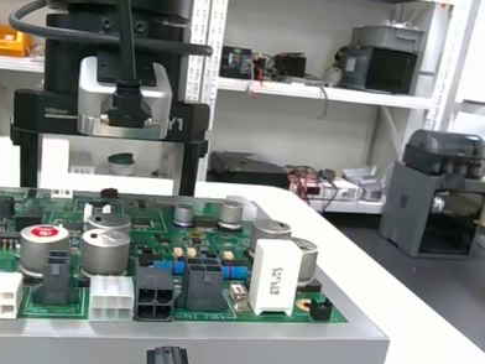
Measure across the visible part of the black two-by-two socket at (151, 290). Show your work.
Actual size ≈ 1.3 cm
Edges: (135, 290), (173, 290)
Size in the image = 173 - 135 = 38 px
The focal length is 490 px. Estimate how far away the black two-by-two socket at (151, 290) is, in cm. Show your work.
Distance = focal length * actual size / size in the image = 490 * 1.3 / 38 = 16.8 cm
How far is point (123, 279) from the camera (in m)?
0.170
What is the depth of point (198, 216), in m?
0.268
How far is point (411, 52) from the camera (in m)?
2.562
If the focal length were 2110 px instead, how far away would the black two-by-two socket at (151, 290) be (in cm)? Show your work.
Distance = focal length * actual size / size in the image = 2110 * 1.3 / 38 = 72.2 cm
